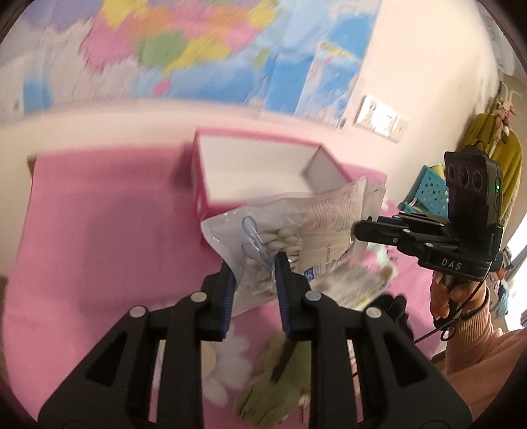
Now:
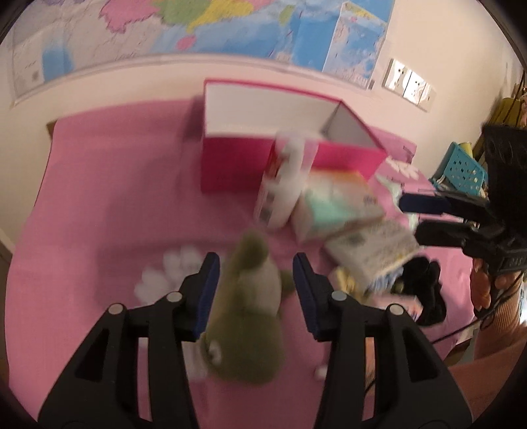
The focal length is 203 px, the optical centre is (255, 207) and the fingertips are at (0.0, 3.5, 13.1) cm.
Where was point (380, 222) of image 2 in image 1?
[346, 268]
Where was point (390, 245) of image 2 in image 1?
[354, 290]
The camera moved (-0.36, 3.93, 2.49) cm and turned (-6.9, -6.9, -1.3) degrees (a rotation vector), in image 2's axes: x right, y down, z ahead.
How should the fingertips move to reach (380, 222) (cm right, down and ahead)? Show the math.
Match in image 1: (346, 268)
Lens distortion: too large to triangulate
Depth by eye ≈ 23.6 cm
Right of the camera ≈ 17.0 cm
Down from the camera ≈ 2.2 cm
From the fingertips = (right, down, depth) - fingertips = (17.0, 2.2, 23.6) - (0.0, 3.5, 13.1) = (17.0, -1.3, 10.5) cm
Would the fingertips close on that exact spot? no
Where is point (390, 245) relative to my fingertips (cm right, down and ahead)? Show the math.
Match in image 1: (354, 290)
Lens distortion: too large to triangulate
Depth by eye ≈ 18.9 cm
Right of the camera ≈ 15.2 cm
Down from the camera ≈ 4.3 cm
From the fingertips = (right, down, depth) - fingertips = (15.2, 4.3, 18.9) - (0.0, 3.5, 13.1) = (15.2, 0.8, 5.8) cm
Would the fingertips close on that exact spot? no
